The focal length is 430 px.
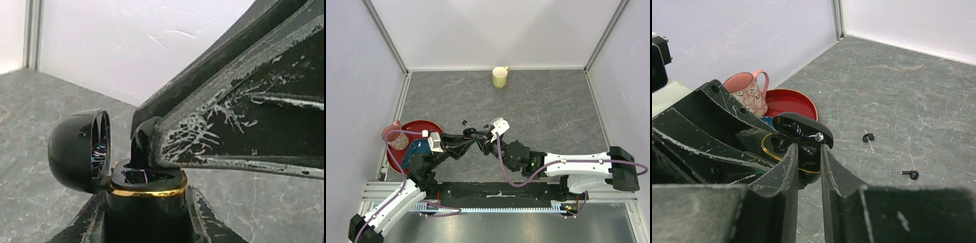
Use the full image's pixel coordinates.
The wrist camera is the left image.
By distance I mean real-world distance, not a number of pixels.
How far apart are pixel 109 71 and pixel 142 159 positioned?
835 mm

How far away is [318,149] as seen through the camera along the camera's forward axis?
15.1 centimetres

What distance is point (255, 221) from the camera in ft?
1.957

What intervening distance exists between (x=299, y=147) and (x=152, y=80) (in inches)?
30.44

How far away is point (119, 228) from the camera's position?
4.50 inches

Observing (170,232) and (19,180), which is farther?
(19,180)

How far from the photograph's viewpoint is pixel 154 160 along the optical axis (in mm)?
132

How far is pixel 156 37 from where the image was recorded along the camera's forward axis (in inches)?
34.76

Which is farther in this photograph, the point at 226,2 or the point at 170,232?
the point at 226,2

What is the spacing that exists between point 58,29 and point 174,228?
92.8cm

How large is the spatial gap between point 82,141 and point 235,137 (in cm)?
5.4

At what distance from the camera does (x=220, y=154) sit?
5.45 inches

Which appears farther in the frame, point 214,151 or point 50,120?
point 50,120

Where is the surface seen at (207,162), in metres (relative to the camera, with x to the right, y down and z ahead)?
(0.015, 0.013, 0.137)

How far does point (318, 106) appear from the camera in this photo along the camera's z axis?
0.458 ft

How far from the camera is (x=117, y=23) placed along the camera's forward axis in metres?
0.912

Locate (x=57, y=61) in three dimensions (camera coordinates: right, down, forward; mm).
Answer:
(-247, -140, 1004)
